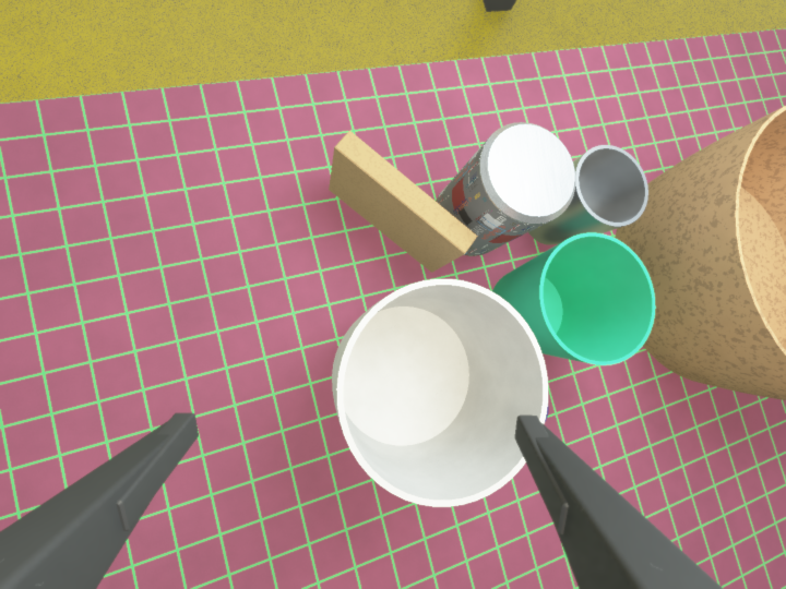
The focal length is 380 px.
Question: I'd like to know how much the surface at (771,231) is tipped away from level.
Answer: 1 degree.

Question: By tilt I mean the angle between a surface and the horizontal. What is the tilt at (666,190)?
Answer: 86 degrees.

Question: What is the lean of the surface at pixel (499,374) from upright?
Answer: 2 degrees.

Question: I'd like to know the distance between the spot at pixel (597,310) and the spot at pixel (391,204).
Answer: 203 millimetres.

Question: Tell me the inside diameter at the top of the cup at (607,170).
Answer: 62 millimetres.

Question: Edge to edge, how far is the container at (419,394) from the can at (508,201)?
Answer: 55 millimetres.

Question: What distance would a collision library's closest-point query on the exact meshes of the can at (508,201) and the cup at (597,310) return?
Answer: 18 millimetres.

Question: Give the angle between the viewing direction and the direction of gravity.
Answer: 14 degrees.

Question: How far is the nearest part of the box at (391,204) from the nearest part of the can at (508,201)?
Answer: 11 millimetres.

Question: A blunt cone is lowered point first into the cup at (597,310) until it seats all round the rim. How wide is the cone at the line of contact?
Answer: 91 millimetres.

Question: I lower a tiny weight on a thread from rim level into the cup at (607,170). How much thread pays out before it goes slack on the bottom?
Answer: 84 millimetres.

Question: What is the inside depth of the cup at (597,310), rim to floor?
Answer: 93 millimetres.

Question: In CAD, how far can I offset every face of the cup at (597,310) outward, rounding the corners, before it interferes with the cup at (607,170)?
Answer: 15 millimetres.

